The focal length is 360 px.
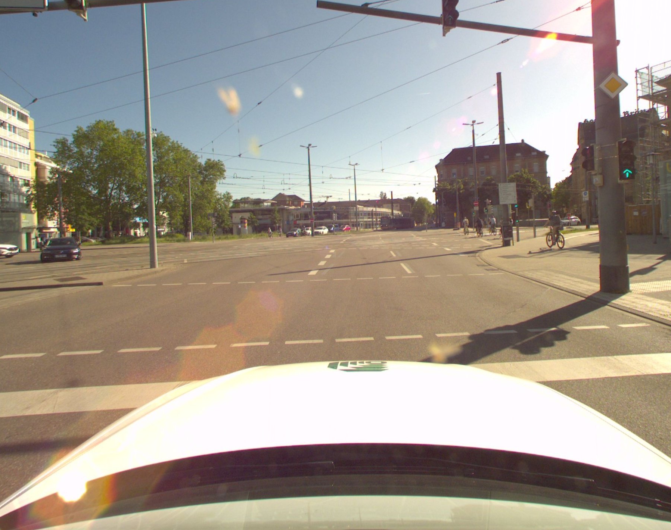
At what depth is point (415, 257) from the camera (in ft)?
55.7

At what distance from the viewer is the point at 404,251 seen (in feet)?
65.9

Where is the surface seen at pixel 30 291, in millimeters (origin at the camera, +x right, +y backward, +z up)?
(-8104, -10206, -639)

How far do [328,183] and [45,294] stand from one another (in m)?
25.9

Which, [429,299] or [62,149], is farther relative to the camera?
[62,149]

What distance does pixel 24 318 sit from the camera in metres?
6.98

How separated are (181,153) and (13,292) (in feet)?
215

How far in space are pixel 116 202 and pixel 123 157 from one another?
25.2 feet

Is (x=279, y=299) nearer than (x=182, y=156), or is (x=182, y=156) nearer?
(x=279, y=299)

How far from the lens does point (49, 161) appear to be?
71.8m

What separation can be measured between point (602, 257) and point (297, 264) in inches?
421

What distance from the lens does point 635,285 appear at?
7.86 metres

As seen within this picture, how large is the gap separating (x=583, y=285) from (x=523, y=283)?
131cm

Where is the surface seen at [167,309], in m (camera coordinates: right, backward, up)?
(-3.26, -7.40, -0.83)

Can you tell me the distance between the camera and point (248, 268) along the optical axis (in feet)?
46.4

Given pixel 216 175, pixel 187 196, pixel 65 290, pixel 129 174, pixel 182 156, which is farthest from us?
pixel 216 175

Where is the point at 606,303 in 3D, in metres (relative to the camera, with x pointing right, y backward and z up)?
(5.13, -6.71, -0.70)

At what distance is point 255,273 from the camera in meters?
12.9

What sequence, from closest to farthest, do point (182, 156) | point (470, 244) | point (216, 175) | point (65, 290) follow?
point (65, 290) < point (470, 244) < point (182, 156) < point (216, 175)

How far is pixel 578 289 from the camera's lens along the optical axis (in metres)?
7.99

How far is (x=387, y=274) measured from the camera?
1167 centimetres

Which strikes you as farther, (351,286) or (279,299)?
(351,286)

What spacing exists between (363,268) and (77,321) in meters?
8.66
